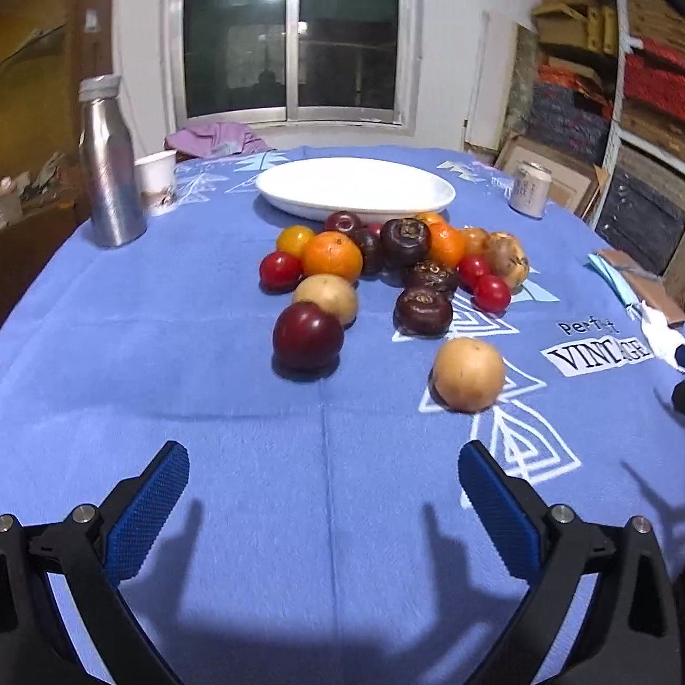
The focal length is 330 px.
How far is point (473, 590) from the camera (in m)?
0.102
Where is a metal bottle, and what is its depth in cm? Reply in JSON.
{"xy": [110, 161], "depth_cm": 25.9}
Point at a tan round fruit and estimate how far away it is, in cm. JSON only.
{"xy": [468, 374], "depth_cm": 16.4}
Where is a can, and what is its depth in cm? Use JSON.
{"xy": [532, 189], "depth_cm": 40.0}
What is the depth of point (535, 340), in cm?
22.0
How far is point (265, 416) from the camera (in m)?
0.170
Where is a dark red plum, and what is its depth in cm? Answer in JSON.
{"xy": [308, 336], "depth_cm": 17.6}
